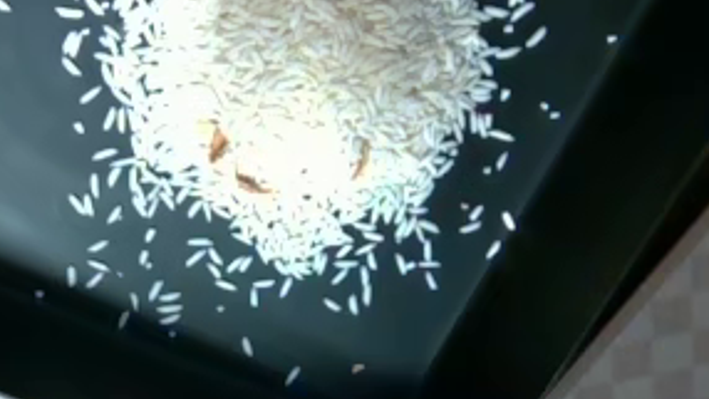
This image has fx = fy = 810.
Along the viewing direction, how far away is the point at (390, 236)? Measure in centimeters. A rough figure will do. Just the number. 24
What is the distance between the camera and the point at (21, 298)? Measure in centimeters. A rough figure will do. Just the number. 22
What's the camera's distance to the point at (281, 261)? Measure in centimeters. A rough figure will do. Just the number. 23
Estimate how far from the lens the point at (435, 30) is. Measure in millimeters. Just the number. 220
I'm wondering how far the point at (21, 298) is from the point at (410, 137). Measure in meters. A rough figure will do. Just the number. 0.12
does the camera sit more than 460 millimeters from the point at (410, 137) nope
